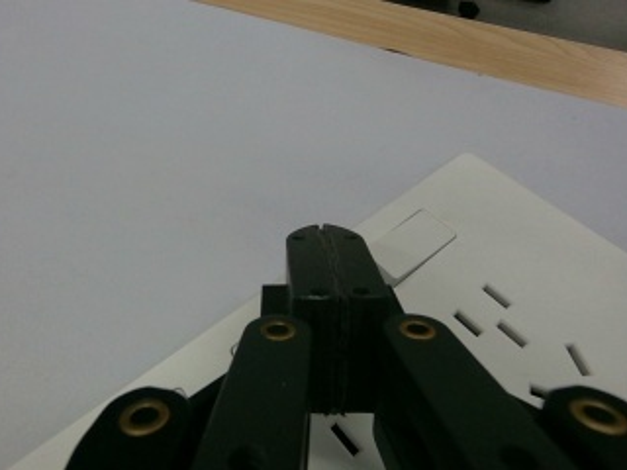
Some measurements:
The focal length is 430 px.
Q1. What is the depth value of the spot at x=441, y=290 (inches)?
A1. 4.7 inches

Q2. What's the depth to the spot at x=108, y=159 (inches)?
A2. 7.0 inches

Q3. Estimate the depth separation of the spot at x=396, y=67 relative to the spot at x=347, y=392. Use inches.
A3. 5.8 inches

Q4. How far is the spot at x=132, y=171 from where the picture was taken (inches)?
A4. 6.8 inches

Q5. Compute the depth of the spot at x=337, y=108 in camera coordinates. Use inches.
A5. 8.0 inches

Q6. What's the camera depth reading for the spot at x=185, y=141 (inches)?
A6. 7.3 inches

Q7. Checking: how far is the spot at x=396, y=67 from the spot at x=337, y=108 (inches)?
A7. 1.9 inches

